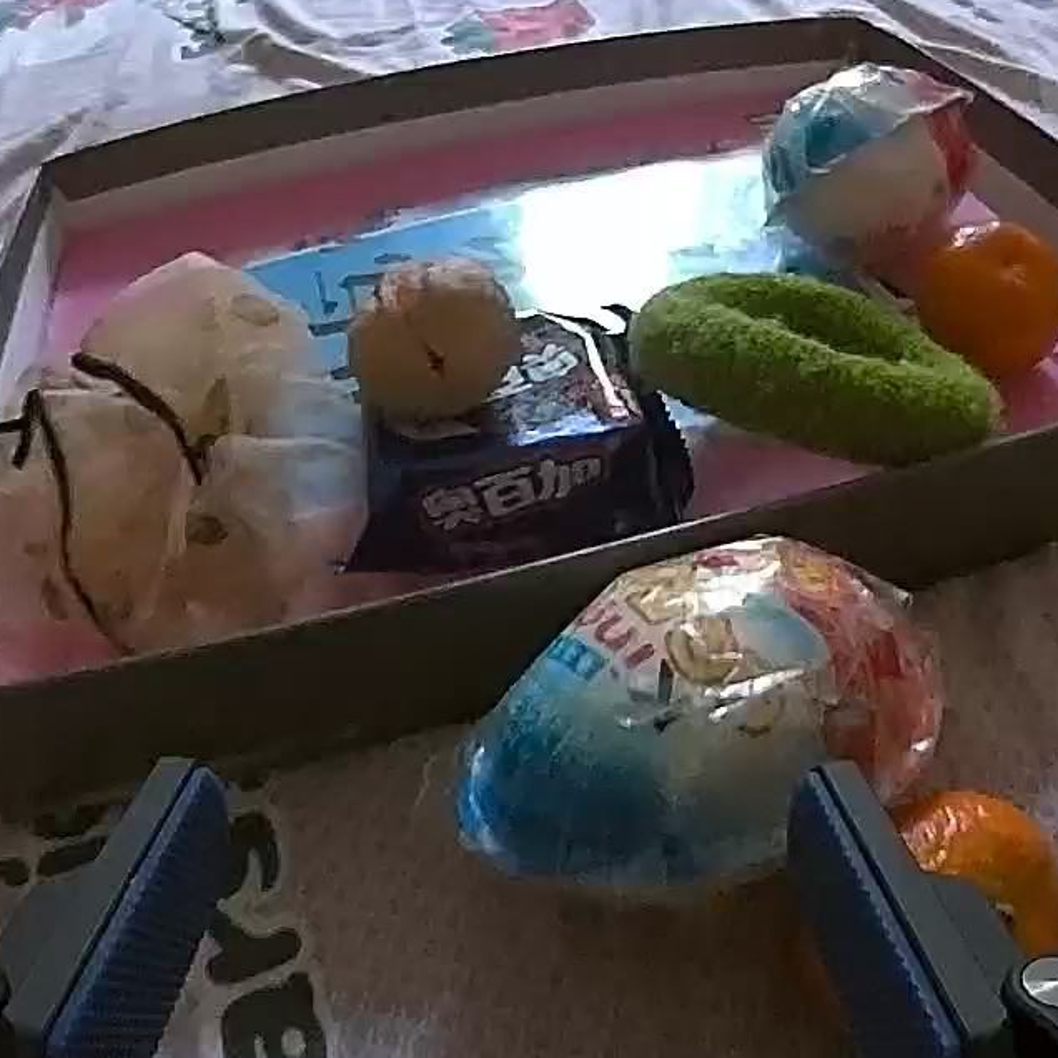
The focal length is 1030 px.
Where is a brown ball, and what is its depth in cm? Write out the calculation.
Pixel: (428, 343)
Edge pixels: (349, 348), (521, 338)
Span in pixels = sqrt((521 - 349)^2 + (348 - 338)^2) = 172 px
True span: about 3.2 cm
Distance from the camera = focal length * true span / span in pixels = 1030 * 3.2 / 172 = 19.2 cm
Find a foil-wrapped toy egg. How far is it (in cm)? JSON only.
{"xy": [702, 717], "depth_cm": 12.5}
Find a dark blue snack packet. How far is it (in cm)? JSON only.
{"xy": [519, 468], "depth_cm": 18.4}
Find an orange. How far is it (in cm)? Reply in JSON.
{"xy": [993, 859], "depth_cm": 12.3}
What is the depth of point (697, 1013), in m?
0.14
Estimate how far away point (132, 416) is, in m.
0.18
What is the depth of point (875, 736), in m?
0.13
